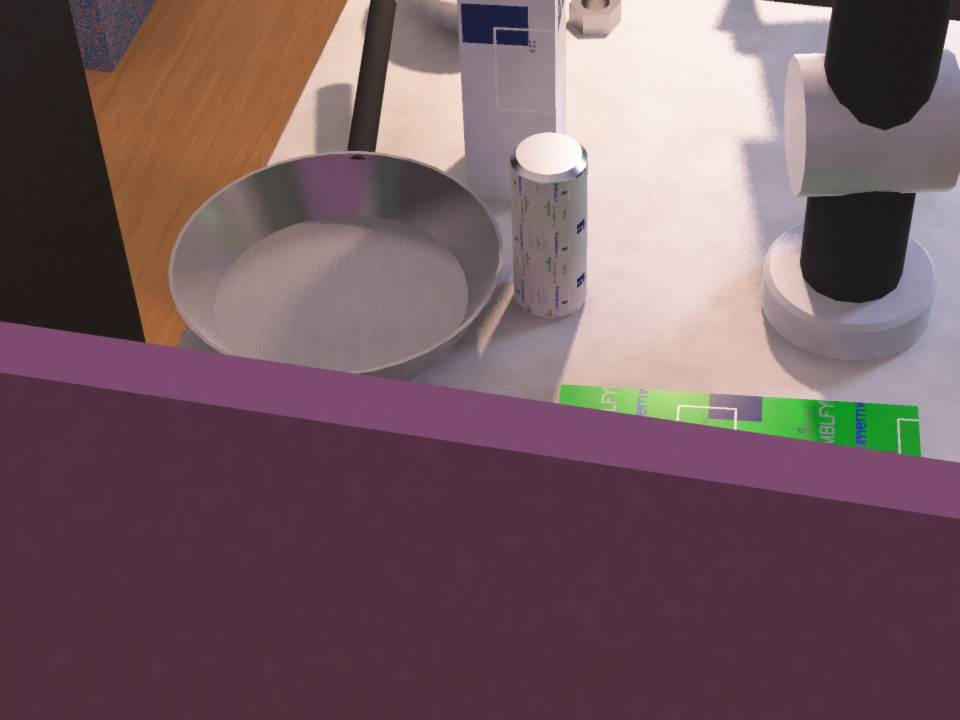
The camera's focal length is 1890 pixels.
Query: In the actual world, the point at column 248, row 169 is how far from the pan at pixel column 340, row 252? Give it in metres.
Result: ~1.45 metres
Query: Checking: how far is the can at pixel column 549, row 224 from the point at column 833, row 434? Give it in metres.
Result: ~0.24 metres
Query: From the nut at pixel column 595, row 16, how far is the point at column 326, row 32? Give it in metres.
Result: ~1.54 metres
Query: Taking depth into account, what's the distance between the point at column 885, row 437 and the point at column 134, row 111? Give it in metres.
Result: ~1.92 metres
